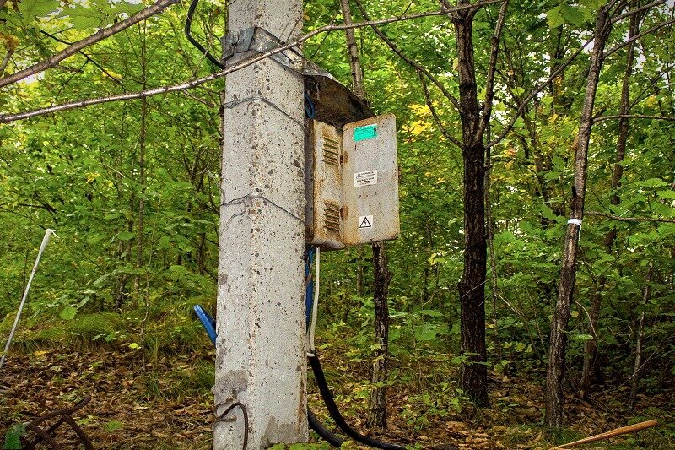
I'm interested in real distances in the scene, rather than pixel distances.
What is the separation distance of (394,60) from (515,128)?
6.89 ft

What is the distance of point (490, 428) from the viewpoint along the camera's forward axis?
4.78 meters

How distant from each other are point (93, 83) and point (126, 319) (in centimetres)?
314

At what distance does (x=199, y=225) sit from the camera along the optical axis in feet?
19.9

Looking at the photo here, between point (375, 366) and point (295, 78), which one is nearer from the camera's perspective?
point (295, 78)

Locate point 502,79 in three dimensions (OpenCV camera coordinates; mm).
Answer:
(2673, -2352, 8641)

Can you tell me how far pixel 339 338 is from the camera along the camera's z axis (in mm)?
6938

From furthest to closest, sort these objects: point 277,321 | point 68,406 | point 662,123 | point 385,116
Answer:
1. point 662,123
2. point 68,406
3. point 385,116
4. point 277,321

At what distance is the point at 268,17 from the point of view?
2648 mm

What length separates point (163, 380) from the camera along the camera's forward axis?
5.15m

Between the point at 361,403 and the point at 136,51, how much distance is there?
16.7 ft

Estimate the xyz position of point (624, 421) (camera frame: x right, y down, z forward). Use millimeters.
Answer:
(3134, 2145, 5816)

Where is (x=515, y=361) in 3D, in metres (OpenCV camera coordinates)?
(2.54, 1.95, 7.59)

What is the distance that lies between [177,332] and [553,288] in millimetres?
5278

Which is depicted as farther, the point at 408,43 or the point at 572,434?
the point at 408,43

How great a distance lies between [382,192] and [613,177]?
16.7 ft

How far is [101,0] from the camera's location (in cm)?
141

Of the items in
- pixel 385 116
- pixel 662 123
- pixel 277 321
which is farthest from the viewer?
pixel 662 123

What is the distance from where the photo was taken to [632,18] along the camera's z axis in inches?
248

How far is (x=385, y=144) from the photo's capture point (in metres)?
2.95

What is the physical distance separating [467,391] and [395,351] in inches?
30.9

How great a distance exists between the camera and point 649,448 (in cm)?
445

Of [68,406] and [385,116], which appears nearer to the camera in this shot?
[385,116]
